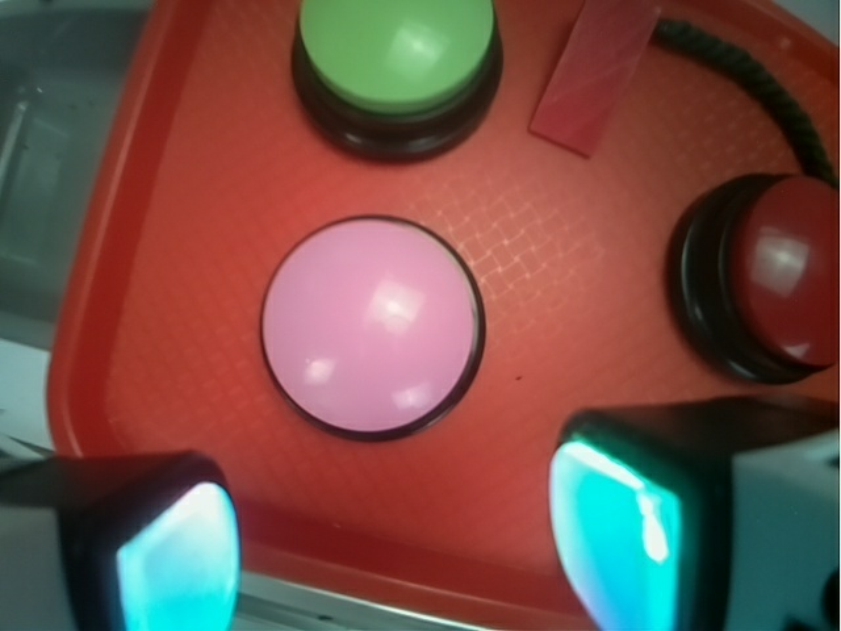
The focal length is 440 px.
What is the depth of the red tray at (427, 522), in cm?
17.8
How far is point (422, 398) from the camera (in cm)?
14.1
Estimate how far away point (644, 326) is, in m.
0.173
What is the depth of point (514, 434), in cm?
17.2
